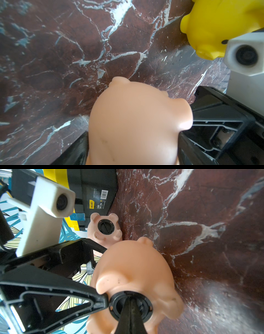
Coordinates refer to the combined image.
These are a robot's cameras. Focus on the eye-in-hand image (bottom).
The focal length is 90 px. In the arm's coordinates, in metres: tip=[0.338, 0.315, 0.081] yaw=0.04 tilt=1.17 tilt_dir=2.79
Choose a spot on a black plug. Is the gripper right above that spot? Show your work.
Black plug: at (114, 306)
Going straight down, the gripper lands at: (130, 303)
Gap right in the picture: about 0.001 m
Gap up in the picture: about 0.002 m
Picture right, in the arm's axes = (cos(yaw), sin(yaw)) = (cos(0.04), sin(0.04)) = (0.999, 0.040)
Picture up, in the arm's axes = (-sin(yaw), cos(yaw)) = (-0.040, 0.999)
Move = gap right * picture right + gap up * picture up = 0.001 * (0.999, 0.040) + 0.002 * (-0.040, 0.999) = (0.001, 0.002) m
Target = tip + move = (0.338, 0.315) + (0.001, 0.002) = (0.339, 0.317) m
Length of the move = sqrt(0.001^2 + 0.002^2) = 0.002 m
Lined up (within 0.02 m)? 0.002 < 0.02, so yes
